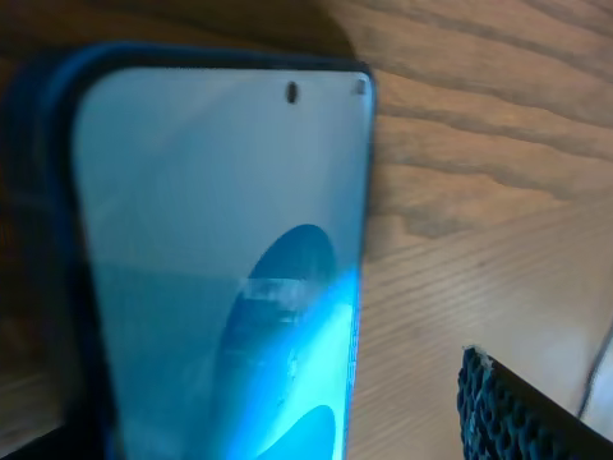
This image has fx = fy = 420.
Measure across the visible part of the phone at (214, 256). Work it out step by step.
Actual size ≈ 6.5 cm
Opposite edges: (23, 243), (360, 267)
Size in pixels = √((360 − 23)² + (267 − 243)²) = 338 px
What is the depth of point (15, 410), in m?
0.076
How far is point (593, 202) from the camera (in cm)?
20.8
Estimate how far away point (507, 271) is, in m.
0.176
